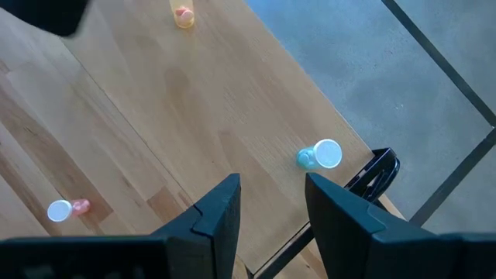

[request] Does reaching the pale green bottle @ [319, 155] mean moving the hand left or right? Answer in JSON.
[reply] {"value": "right"}
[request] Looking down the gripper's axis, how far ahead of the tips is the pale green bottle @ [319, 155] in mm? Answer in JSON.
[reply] {"value_mm": 112}
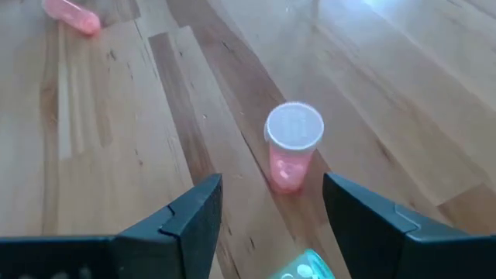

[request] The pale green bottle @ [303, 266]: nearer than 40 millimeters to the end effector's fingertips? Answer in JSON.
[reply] {"value": false}
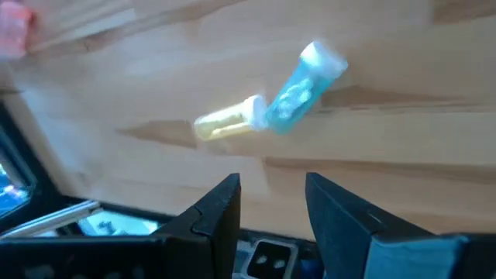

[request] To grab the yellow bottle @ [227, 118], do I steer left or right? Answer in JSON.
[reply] {"value": "left"}
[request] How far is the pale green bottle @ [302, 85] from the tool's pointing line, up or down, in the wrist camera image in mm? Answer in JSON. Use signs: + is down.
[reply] {"down_mm": -31}
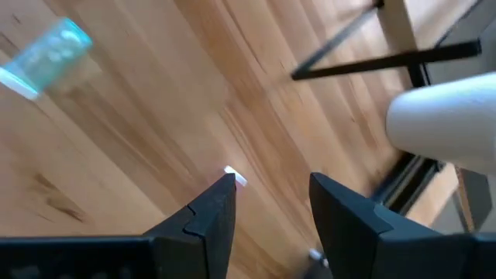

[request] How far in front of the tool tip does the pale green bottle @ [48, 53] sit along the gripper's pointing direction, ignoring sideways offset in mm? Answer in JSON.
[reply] {"value_mm": 107}
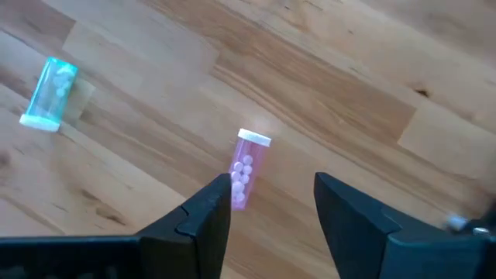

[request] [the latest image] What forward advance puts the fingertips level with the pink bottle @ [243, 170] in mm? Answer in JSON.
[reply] {"value_mm": 98}
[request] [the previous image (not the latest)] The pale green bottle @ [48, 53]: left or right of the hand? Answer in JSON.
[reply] {"value": "left"}
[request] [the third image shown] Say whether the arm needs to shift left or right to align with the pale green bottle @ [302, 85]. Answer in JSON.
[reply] {"value": "right"}
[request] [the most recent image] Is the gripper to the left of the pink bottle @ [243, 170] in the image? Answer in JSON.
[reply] {"value": false}
